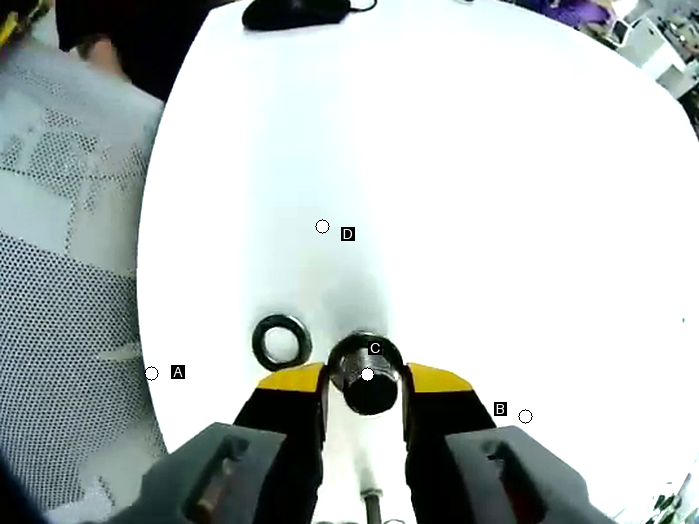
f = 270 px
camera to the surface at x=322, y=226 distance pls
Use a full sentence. From where the picture was taken, the surface at x=322, y=226 is about 16.4 cm away.
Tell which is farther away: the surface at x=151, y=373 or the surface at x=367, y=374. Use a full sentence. Seen from the camera, of the surface at x=151, y=373 and the surface at x=367, y=374 the further one is the surface at x=151, y=373.
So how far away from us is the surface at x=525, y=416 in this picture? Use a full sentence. Looking through the camera, the surface at x=525, y=416 is about 14.4 cm away.
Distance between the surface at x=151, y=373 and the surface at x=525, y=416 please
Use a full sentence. The real-world distance between the surface at x=151, y=373 and the surface at x=525, y=416 is approximately 27.6 cm.
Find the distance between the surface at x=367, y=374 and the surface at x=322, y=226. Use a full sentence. The distance separating the surface at x=367, y=374 and the surface at x=322, y=226 is roughly 10.0 cm.
